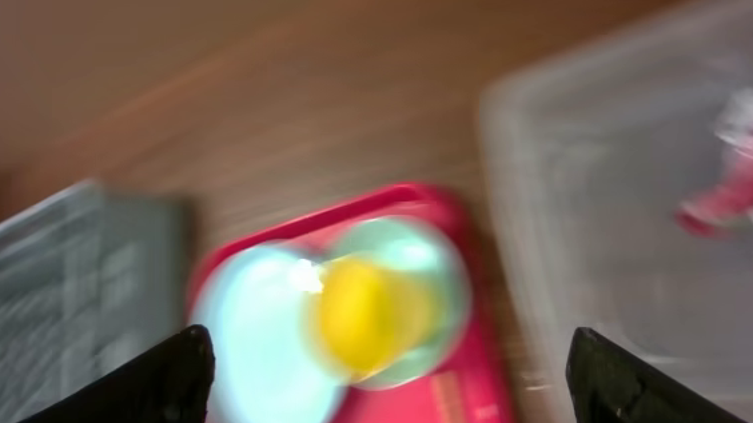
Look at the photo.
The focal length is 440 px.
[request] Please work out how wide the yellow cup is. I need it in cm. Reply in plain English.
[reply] About 7.4 cm, judging by the image.
